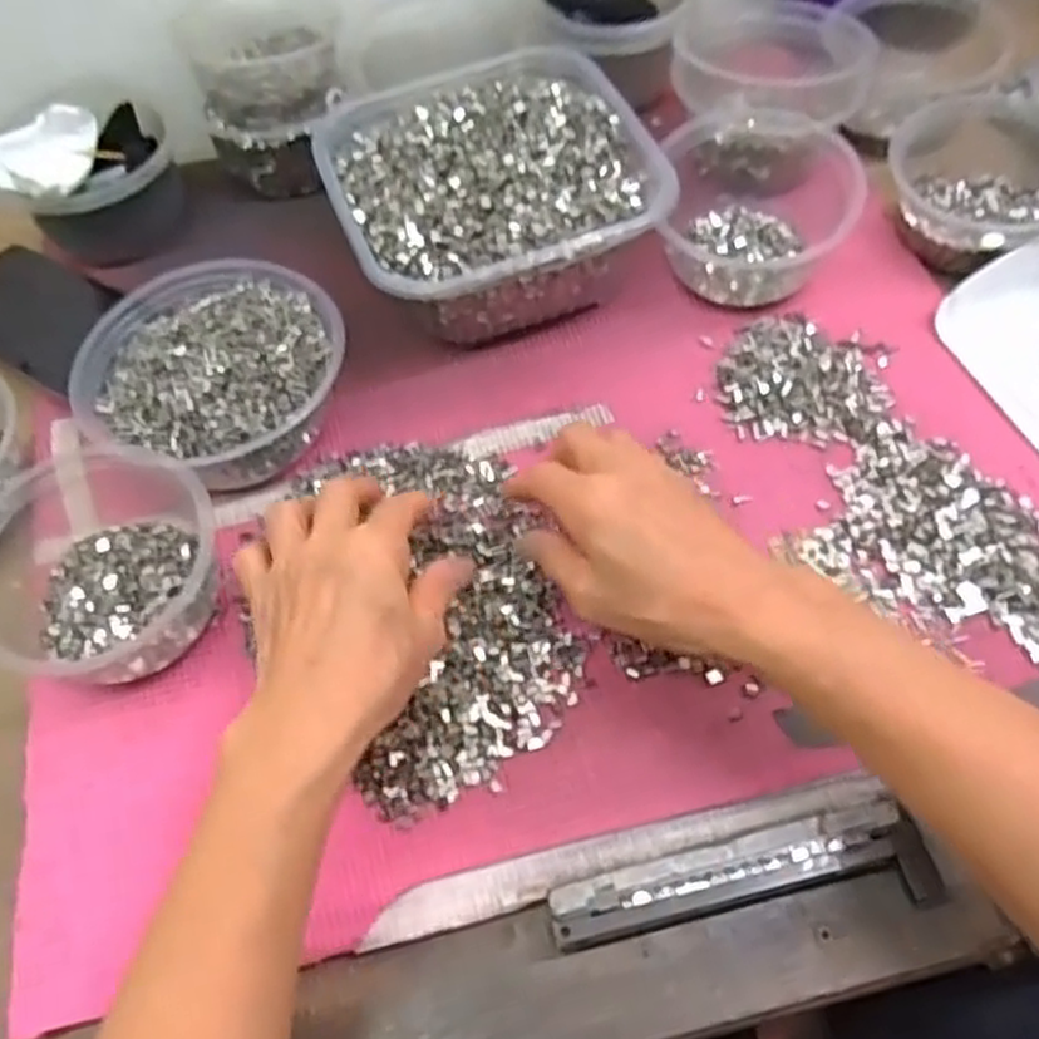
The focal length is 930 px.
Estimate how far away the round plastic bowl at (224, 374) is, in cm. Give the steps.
Endpoints: (69, 374), (338, 374)
Actual size ≈ 14.6 cm
Size in pixels = 338 − 69 = 269 px
Depth = focal length × actual size ÷ size in pixels = 930 × 14.6 ÷ 269 = 50.5 cm
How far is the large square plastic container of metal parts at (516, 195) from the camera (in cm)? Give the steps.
Endpoints: (352, 249), (660, 147)
Actual size ≈ 19.1 cm
Size in pixels = √((660 − 352)² + (249 − 147)²) = 324 px
Depth = focal length × actual size ÷ size in pixels = 930 × 19.1 ÷ 324 = 54.8 cm
